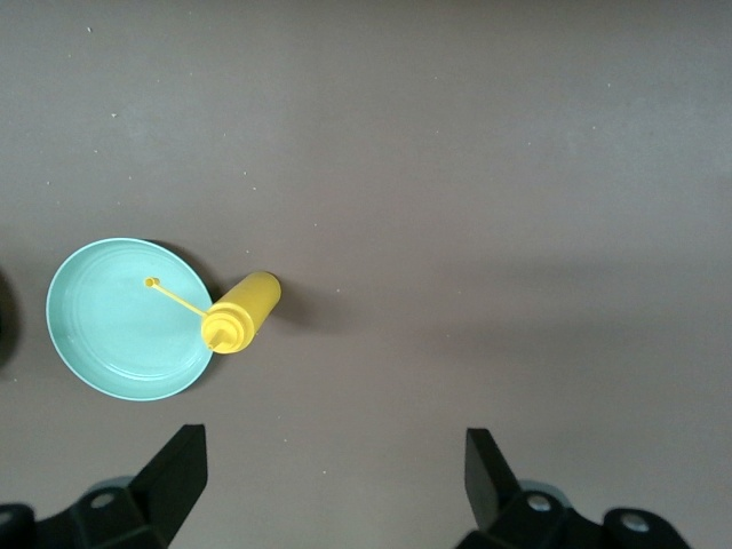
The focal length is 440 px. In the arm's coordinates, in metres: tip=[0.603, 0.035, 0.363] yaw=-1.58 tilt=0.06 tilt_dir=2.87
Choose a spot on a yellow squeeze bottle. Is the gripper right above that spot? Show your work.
Yellow squeeze bottle: pixel (232, 320)
Where the gripper would land: (361, 272)
Error right in the image ≈ -0.108 m
Error up in the image ≈ -0.017 m
Image right, in the arm's axes = (cos(yaw), sin(yaw)) = (cos(-1.58), sin(-1.58)) = (-0.009, -1.000)
Image up, in the arm's axes = (-sin(yaw), cos(yaw)) = (1.000, -0.009)
Move = error right * image right + error up * image up = -0.108 * (-0.009, -1.000) + (-0.017) * (1.000, -0.009) = (-0.016, 0.108) m
Target = tip + move = (0.603, 0.035) + (-0.016, 0.108) = (0.587, 0.143) m
Length of the move = sqrt((-0.016)^2 + 0.108^2) = 0.109 m
Lined up (within 0.02 m)? 0.109 >= 0.02, so no
